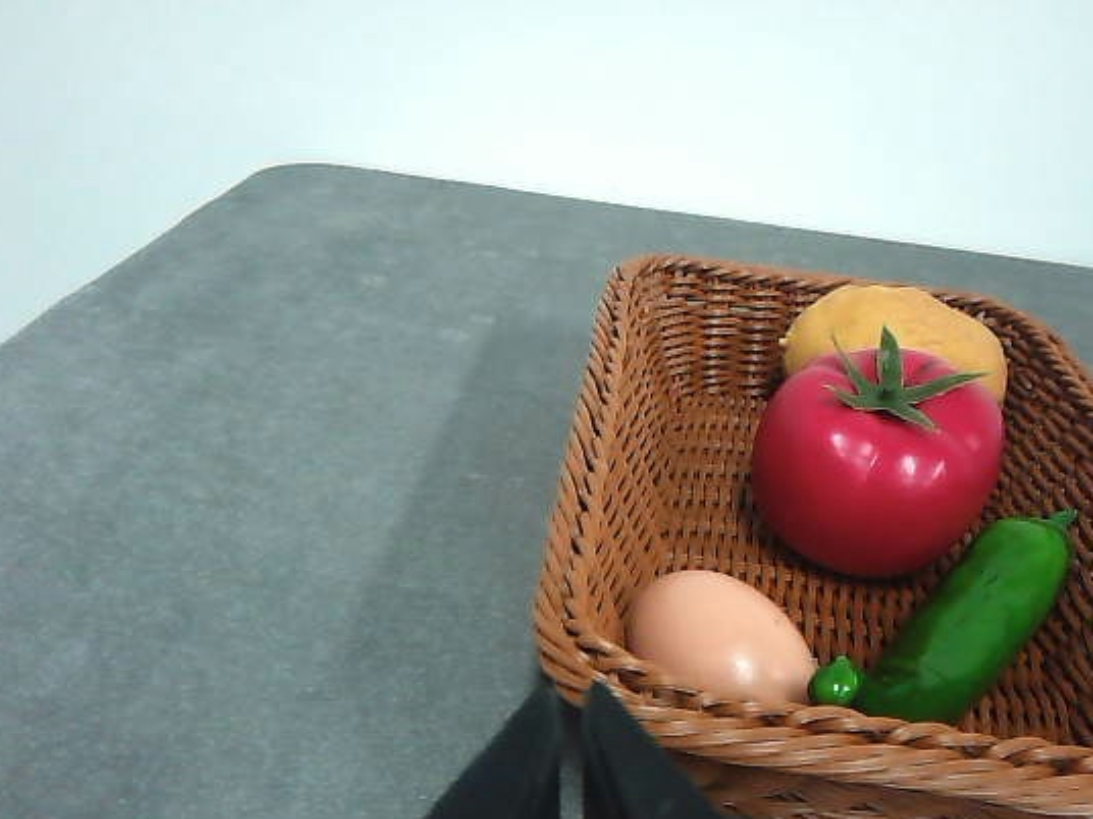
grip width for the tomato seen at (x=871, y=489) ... 0.077 m
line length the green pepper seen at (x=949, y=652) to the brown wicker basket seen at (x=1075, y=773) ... 0.066 m
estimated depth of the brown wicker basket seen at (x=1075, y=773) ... 0.199 m
